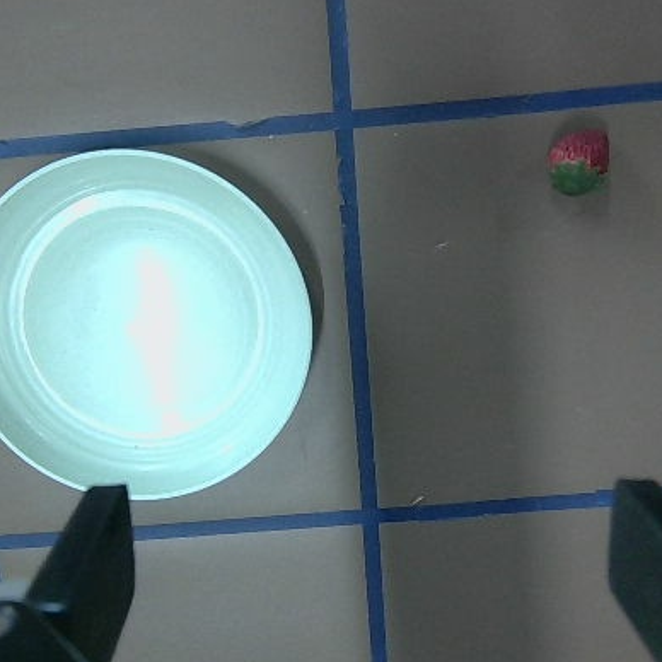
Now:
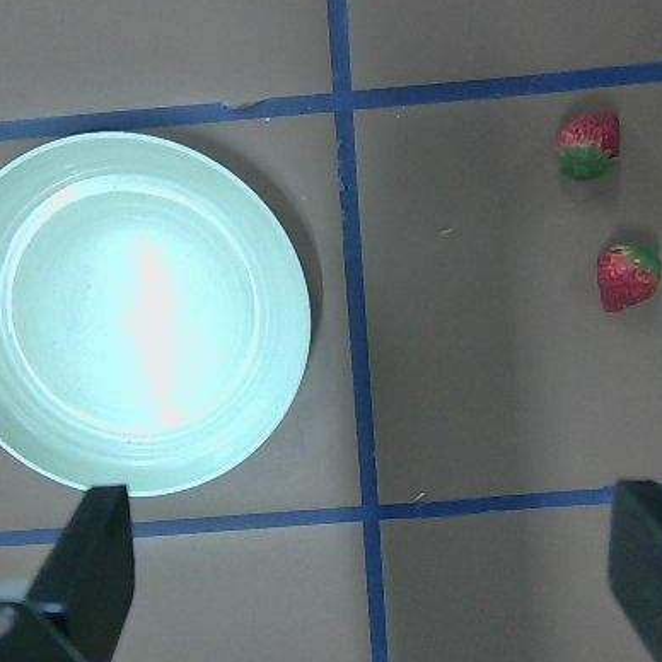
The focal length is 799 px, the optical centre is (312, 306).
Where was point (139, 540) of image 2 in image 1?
[143, 542]
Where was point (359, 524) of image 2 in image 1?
[359, 527]
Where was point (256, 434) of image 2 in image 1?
[259, 439]
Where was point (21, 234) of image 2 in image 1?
[33, 247]
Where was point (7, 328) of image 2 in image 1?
[19, 337]
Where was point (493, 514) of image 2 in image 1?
[489, 518]
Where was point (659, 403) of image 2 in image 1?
[649, 410]
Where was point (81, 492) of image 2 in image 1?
[82, 492]
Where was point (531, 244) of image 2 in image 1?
[524, 257]
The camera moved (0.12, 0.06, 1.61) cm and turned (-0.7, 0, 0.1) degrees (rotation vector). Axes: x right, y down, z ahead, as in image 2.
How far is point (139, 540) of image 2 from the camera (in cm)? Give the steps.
In image 1: (143, 542)
Lens distortion: small
With the camera's turn undone = (143, 542) rotated by (0.7, 0, -0.1) degrees = (144, 532)
Shift in y = 532 − 540 = -8 px, too small to triangulate
Estimated depth ≈ 47.9 cm
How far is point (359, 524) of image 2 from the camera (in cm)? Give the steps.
In image 1: (359, 527)
Lens distortion: small
With the camera's turn undone = (359, 527) rotated by (0.7, 0, -0.1) degrees = (359, 516)
Shift in y = 516 − 524 = -8 px, too small to triangulate
Estimated depth ≈ 47.5 cm
